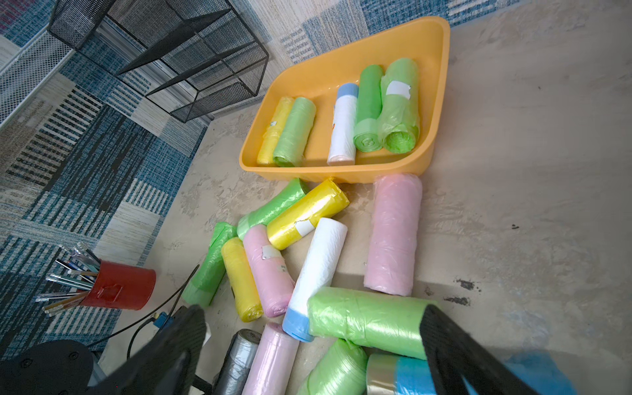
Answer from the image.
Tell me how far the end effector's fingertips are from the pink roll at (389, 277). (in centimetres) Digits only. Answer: 17.0
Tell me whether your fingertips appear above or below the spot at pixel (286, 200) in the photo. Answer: below
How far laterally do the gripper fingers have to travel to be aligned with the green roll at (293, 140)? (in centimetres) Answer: 4.0 to the left
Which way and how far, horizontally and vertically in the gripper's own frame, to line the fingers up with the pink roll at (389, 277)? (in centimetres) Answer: 8.2 to the right, 9.3 down
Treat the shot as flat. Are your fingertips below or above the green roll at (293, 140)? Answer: below
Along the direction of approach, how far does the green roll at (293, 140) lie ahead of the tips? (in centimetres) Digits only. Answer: 35.9
